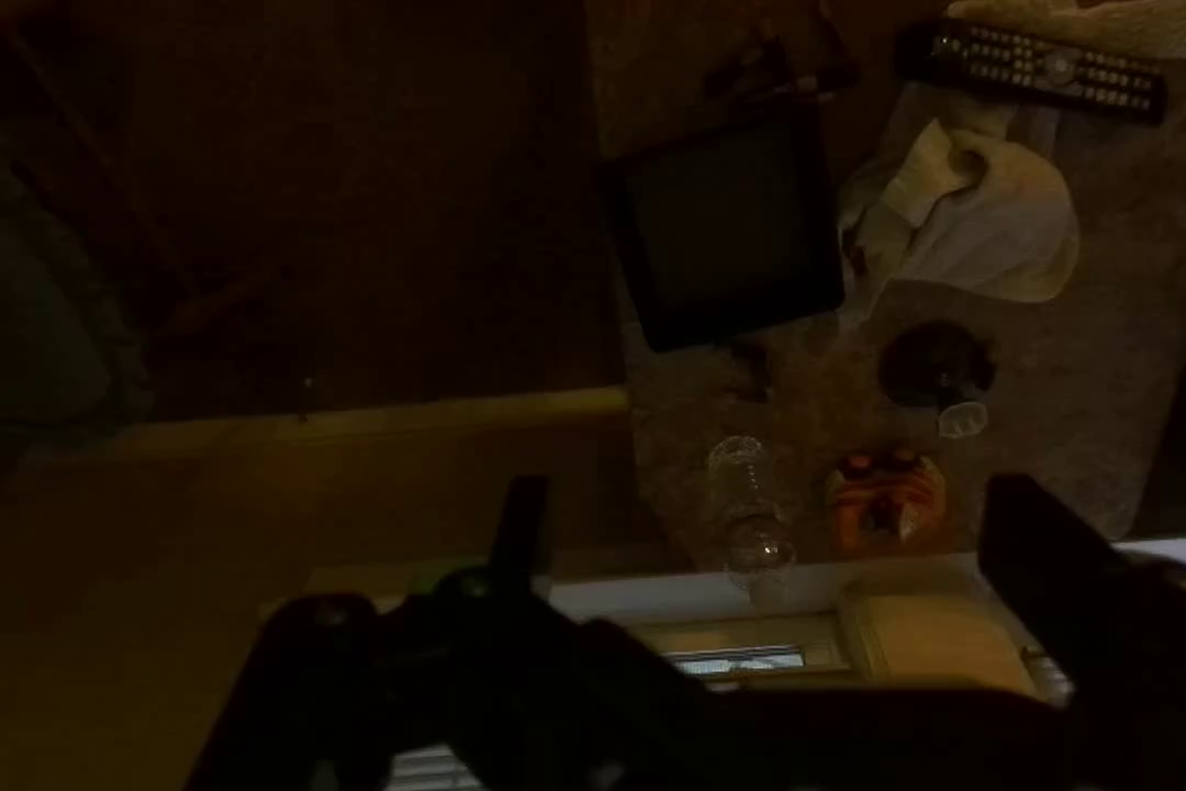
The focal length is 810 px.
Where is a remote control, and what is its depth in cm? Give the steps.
Location: (969, 56)
Opposite edges: (897, 41), (1166, 100)
Size in pixels = √((1166 − 897)² + (100 − 41)²) = 275 px
Real size ≈ 20.8 cm
Distance from the camera = focal length × real size ÷ size in pixels = 810 × 20.8 ÷ 275 = 61.3 cm
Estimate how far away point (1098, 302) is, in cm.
72.6
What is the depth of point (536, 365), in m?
1.392
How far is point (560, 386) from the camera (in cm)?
141.5
